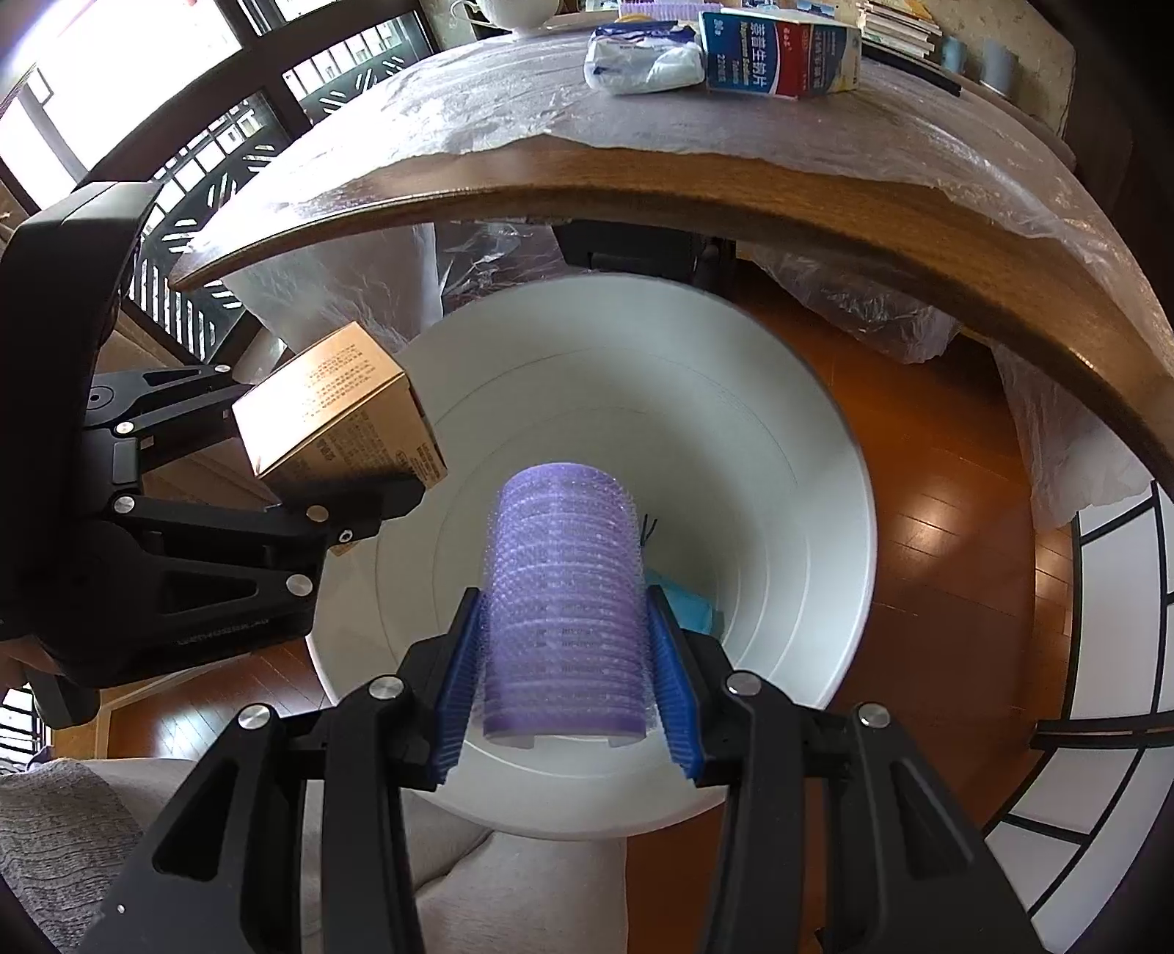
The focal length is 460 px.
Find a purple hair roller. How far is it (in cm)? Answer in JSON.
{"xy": [566, 588], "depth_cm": 10.3}
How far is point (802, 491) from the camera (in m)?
0.20
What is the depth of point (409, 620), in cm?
26.6
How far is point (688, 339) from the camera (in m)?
0.23
